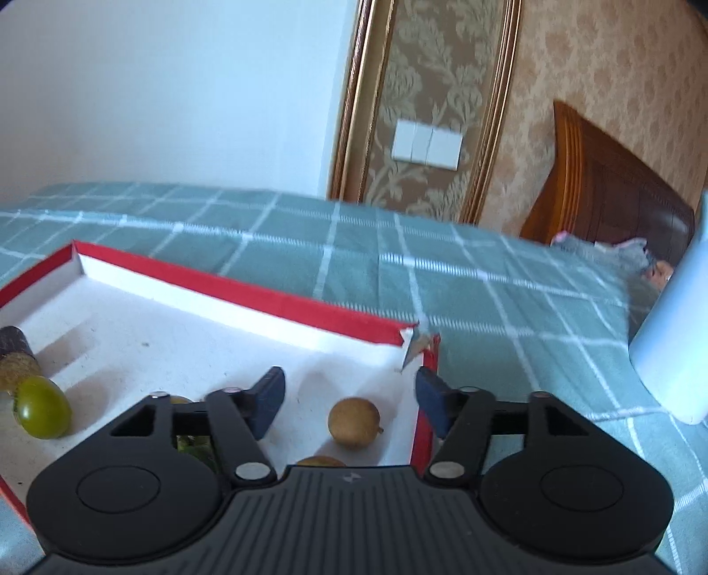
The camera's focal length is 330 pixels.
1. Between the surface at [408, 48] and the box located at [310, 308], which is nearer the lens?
the box located at [310, 308]
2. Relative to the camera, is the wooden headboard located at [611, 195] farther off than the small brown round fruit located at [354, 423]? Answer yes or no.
yes
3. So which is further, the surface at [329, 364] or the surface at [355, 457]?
the surface at [329, 364]
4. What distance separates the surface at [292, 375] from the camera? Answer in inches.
about 7.6 inches
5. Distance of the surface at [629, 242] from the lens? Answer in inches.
about 36.7 inches
